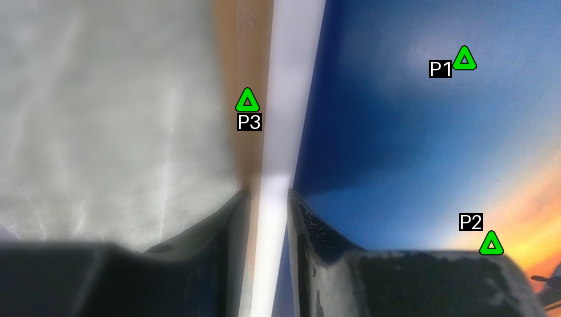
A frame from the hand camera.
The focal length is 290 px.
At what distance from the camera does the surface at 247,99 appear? 11.7 cm
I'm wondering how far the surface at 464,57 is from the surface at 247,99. 8.5 cm
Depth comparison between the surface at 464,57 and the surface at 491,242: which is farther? The surface at 491,242
